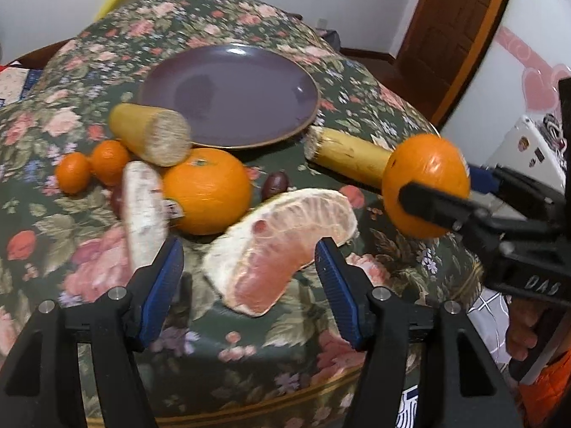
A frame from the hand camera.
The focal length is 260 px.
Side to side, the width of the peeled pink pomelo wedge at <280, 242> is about 0.049 metres.
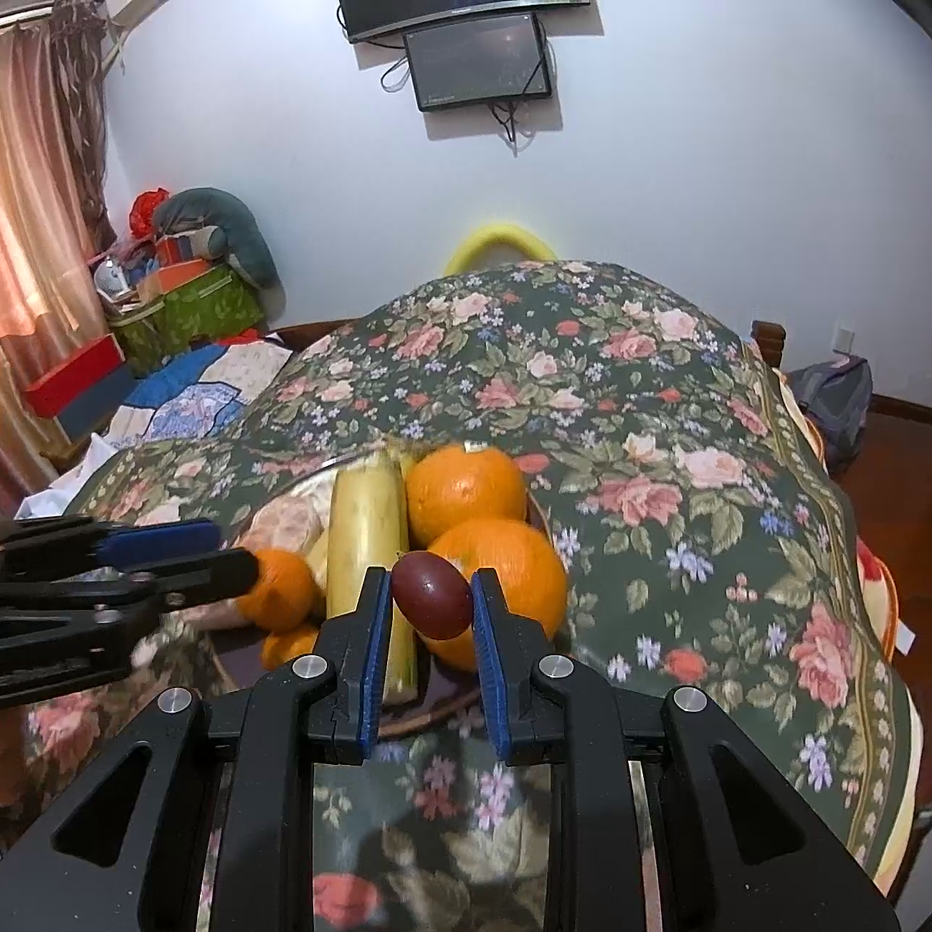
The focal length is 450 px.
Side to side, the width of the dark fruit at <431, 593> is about 0.019 metres.
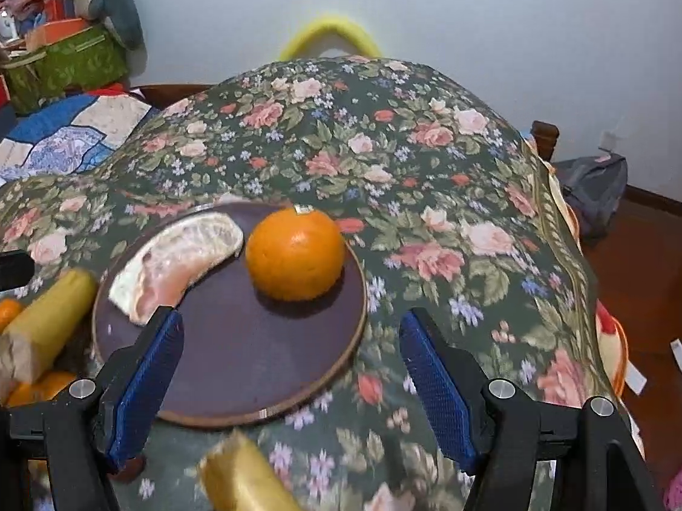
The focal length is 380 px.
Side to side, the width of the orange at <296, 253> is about 0.065 metres.
